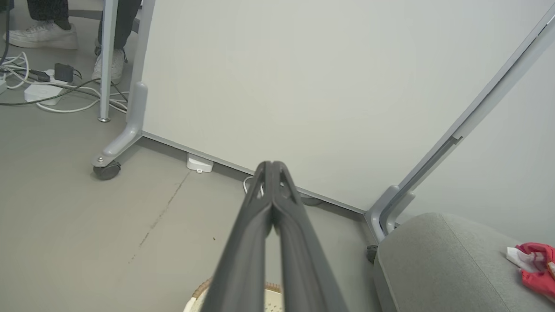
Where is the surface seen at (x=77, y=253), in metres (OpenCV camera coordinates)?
(-0.444, 0.218, 0.494)

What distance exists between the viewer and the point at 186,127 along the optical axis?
0.78 meters

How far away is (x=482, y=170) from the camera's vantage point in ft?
2.76

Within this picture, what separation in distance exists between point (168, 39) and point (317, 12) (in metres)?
0.42

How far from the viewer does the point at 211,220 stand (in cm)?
71.4

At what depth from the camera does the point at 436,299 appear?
48.9 centimetres

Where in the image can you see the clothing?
(547, 274)

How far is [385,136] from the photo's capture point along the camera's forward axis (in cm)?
77.8

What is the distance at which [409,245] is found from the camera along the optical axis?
622 millimetres

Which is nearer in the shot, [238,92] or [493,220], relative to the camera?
[238,92]

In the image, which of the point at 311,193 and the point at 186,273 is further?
the point at 311,193

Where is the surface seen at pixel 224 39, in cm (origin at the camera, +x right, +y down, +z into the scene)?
(-15.0, -32.8, 63.5)

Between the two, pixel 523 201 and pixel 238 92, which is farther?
pixel 523 201

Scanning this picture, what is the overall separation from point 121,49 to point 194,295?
1224mm

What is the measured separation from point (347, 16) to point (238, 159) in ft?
1.86

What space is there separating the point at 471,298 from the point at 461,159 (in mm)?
554

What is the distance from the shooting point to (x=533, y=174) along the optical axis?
842 mm

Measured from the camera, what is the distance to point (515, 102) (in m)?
0.70
